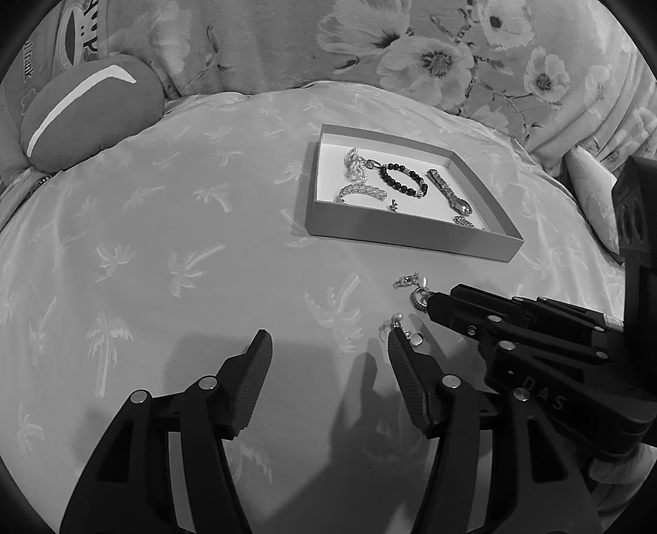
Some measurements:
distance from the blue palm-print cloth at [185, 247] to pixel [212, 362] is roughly ten centimetres
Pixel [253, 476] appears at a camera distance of eight centimetres.
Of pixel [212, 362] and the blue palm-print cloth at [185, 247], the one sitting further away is the blue palm-print cloth at [185, 247].
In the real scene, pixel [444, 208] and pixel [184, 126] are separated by forty-two centimetres, point to point.
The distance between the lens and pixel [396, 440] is ten centimetres.
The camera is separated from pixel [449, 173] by thirty-three centimetres.
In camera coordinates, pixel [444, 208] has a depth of twenty-six centimetres.
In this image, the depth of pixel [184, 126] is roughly thirty-three centimetres.
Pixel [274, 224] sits twenty centimetres from the camera.
